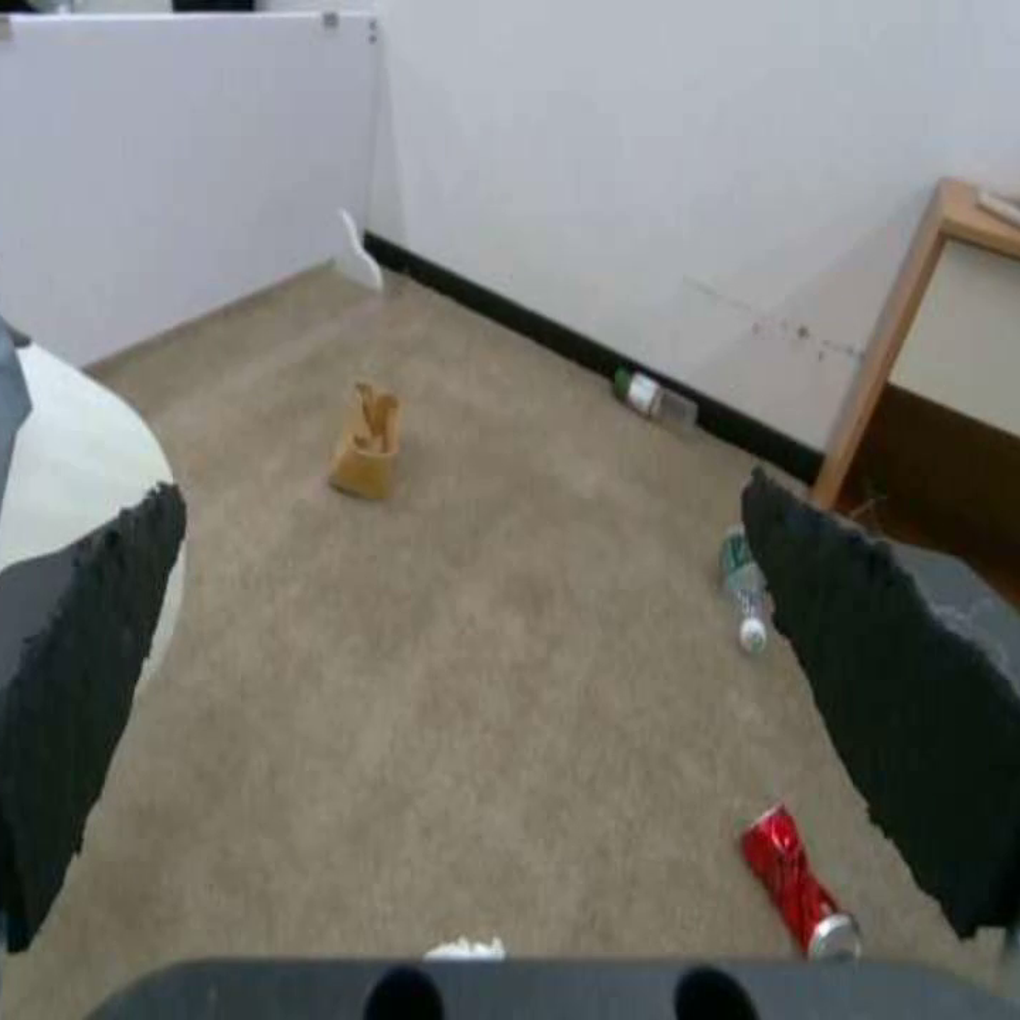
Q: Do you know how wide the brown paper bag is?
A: 8.9 cm
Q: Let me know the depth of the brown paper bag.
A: 105.4 cm
